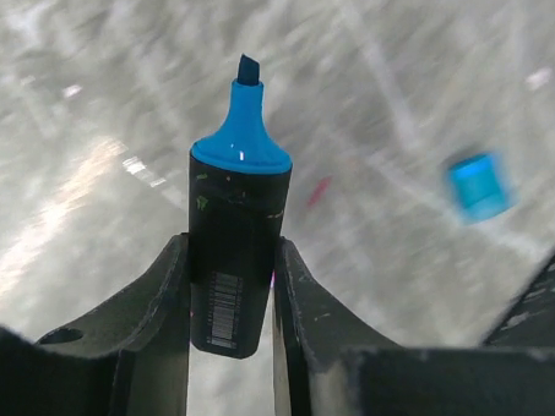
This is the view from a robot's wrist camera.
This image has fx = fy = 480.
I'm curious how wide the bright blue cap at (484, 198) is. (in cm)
Around 2.5 cm.
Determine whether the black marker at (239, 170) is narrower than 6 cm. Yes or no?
Yes.
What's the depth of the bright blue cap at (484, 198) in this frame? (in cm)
Around 24.9 cm.
